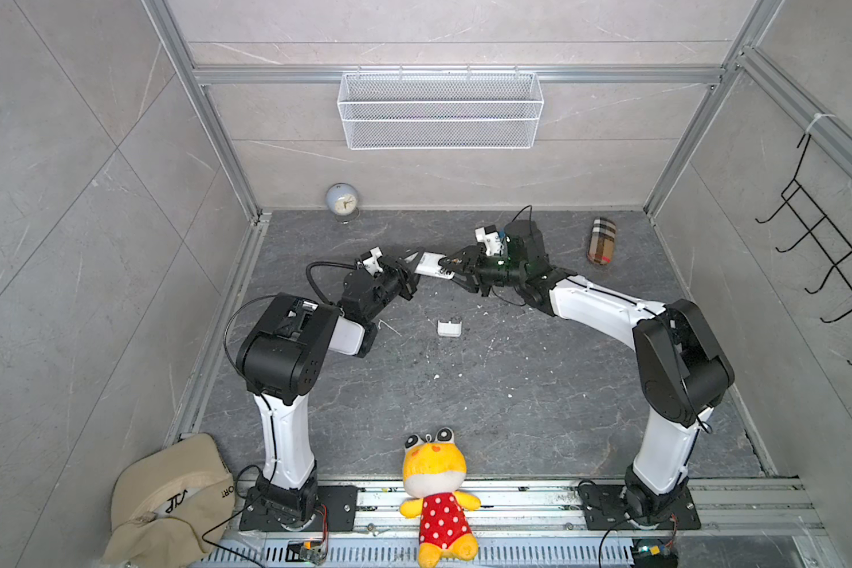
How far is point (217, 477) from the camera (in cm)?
76.2
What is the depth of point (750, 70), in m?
0.86
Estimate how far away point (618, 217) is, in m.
1.22
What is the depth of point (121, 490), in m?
0.75
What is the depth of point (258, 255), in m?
1.14
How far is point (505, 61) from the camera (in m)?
0.93
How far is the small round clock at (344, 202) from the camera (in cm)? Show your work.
Actual size ≈ 12.0 cm
Endpoints: (332, 184), (356, 220)
Apparent size = sqrt((356 - 332)^2 + (220 - 184)^2) = 43 px
Focal length ≈ 420 px
Distance from the camera = focal length * actual size / apparent size = 420 * 12.0 / 43 = 117.2 cm
